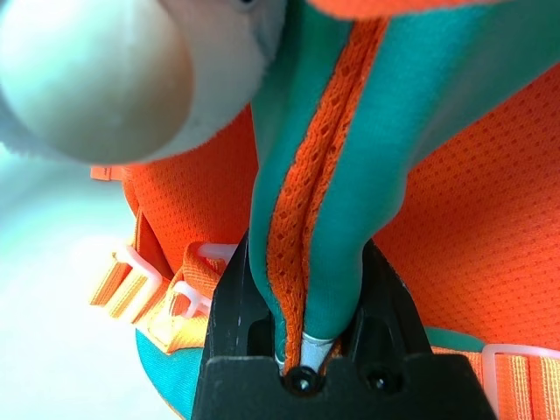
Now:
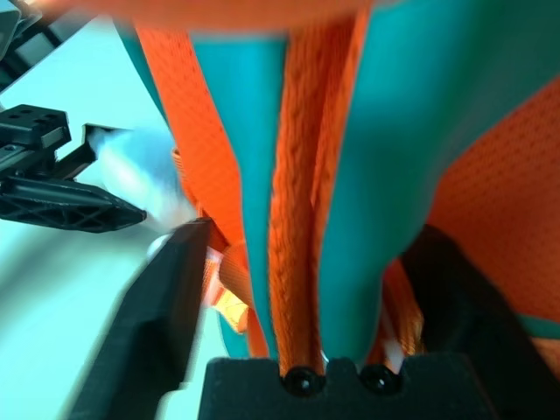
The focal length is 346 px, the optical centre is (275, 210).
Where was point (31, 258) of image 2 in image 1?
out of view
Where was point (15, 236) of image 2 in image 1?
out of view
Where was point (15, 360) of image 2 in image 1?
out of view
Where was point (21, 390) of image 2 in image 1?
out of view
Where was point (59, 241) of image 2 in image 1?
out of view
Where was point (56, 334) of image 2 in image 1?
out of view
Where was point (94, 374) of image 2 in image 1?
on the gripper
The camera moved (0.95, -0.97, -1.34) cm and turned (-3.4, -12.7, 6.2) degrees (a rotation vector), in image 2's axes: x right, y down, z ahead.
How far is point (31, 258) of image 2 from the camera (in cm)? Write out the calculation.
Match in image 1: out of view, so can't triangulate
Depth by eye ≈ 34.3 cm
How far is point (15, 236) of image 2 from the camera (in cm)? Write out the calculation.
Match in image 1: out of view, so can't triangulate
Depth by eye ≈ 37.5 cm
